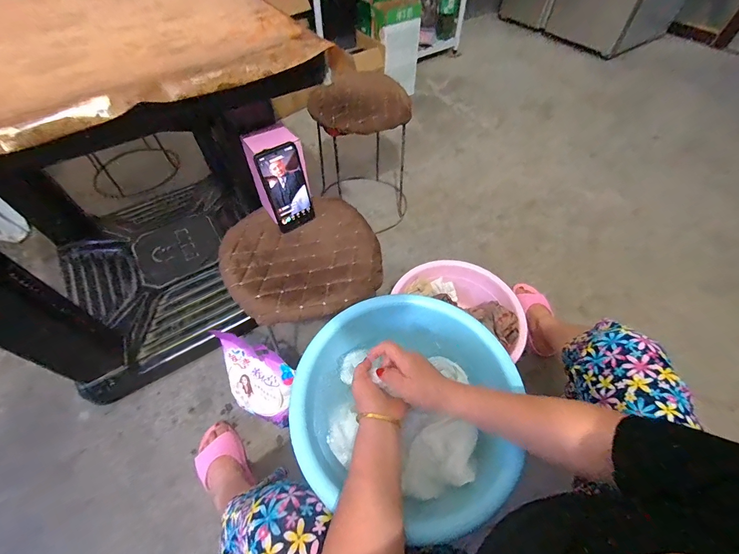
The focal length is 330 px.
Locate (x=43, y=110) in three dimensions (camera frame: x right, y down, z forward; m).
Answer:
(-0.398, -0.203, 0.407)

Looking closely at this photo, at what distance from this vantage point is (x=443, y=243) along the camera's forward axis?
127.8 cm

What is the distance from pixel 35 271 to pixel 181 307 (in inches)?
27.23

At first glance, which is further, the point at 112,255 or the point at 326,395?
the point at 112,255

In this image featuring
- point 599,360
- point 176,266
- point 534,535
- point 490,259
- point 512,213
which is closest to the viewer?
point 534,535

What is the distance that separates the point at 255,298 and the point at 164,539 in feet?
2.062

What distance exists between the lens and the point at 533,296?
3.477 ft

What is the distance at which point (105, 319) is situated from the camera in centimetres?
90.5

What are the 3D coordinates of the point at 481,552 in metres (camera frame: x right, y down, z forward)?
(0.143, 0.352, 0.426)

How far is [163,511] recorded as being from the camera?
0.760 metres

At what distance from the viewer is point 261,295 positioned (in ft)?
1.863

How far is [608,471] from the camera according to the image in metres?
0.350

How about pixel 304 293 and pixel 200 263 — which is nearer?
pixel 304 293

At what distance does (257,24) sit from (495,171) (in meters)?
1.363

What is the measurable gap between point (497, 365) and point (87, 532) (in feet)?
3.248

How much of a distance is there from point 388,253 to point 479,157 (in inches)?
30.82

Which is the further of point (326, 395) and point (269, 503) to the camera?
point (326, 395)

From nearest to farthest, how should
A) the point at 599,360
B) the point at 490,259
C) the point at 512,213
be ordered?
the point at 599,360, the point at 490,259, the point at 512,213

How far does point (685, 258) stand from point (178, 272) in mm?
1749

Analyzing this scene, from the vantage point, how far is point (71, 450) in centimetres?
86.4

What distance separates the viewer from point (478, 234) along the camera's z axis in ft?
4.337

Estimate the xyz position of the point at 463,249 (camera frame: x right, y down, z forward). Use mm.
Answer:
(361, -104, 1286)

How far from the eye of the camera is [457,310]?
1.884 ft
